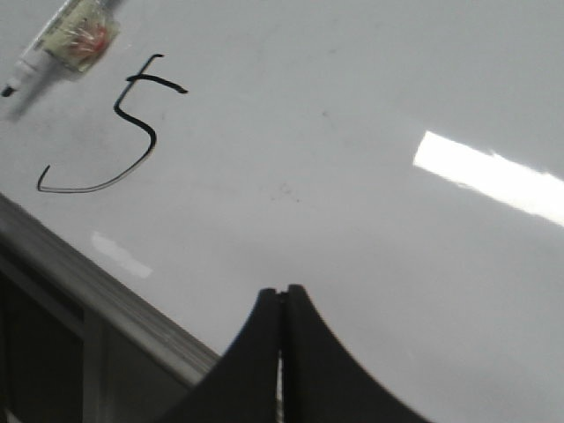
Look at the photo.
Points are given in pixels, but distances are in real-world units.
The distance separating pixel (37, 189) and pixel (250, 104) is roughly 144mm.
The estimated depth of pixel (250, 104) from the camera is 261mm.
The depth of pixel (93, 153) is 273mm.
